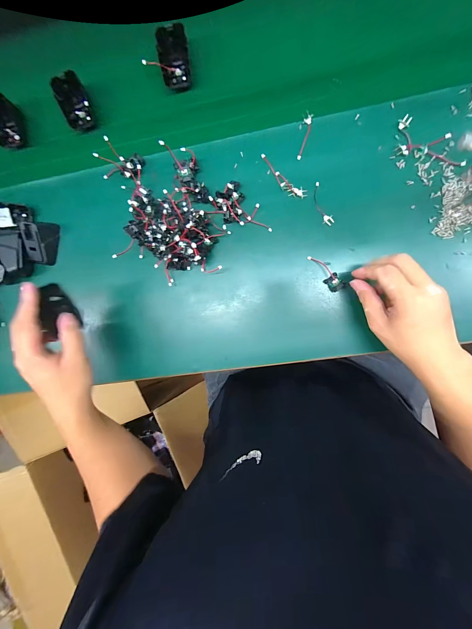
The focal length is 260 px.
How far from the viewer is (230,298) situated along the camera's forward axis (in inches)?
16.40

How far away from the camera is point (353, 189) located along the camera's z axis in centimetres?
38.0

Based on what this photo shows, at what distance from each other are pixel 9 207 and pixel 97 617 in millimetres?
526

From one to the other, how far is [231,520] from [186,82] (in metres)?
0.582

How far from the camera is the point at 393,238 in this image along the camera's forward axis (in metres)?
0.383

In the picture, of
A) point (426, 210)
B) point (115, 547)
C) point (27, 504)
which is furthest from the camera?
point (27, 504)

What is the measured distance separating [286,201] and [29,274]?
0.428 meters

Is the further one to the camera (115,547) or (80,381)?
(80,381)

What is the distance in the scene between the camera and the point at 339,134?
0.375m

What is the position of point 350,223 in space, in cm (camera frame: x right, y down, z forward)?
(16.6, -13.2, 38.2)

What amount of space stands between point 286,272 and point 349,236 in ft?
0.338

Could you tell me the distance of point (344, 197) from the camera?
0.382m

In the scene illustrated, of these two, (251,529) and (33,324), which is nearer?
(251,529)

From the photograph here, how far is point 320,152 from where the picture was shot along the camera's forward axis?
38.0cm

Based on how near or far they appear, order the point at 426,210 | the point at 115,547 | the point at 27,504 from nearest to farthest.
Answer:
the point at 115,547, the point at 426,210, the point at 27,504

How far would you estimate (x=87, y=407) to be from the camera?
0.339 m

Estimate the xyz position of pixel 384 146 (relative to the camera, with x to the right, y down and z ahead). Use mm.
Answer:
(209, -236, 369)

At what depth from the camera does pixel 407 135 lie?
0.363 meters

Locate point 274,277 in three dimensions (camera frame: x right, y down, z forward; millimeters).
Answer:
(59, -57, 402)

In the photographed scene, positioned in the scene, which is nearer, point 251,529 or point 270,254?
point 251,529

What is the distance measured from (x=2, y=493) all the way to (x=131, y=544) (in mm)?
623

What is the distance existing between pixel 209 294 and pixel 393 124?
353mm

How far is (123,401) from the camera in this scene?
0.527 meters
